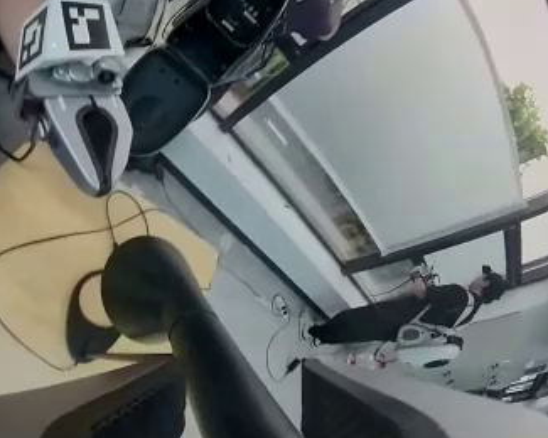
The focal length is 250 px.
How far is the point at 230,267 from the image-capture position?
71.50 inches

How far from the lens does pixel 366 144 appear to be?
162.5 cm

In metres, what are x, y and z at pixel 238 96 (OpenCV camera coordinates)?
(-0.219, -0.809, 1.588)

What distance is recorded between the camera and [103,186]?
0.205m

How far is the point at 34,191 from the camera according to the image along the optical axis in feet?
1.357

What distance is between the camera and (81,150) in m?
0.188

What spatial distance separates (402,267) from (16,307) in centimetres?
260.4

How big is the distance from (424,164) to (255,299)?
1.542 metres

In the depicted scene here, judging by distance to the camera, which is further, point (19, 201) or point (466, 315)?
point (466, 315)

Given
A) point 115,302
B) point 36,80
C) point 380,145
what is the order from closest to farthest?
point 36,80, point 115,302, point 380,145

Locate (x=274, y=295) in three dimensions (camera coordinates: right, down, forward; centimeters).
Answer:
(0.7, 63.6, 205.6)

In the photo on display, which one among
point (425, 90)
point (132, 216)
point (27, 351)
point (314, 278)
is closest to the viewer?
point (27, 351)

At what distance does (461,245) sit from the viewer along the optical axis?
1.899 meters

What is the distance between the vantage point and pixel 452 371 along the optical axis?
6.180ft

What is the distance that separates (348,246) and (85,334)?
6.999 ft

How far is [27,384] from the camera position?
28.3cm

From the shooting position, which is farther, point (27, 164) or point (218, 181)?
point (218, 181)

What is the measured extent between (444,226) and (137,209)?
212.8 centimetres

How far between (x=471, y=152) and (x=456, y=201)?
39.2cm

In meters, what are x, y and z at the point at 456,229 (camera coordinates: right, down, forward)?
(1.460, 0.069, 1.846)

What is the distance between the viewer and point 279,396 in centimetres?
170.8

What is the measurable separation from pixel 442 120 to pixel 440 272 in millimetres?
1393

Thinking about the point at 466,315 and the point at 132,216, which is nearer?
the point at 132,216
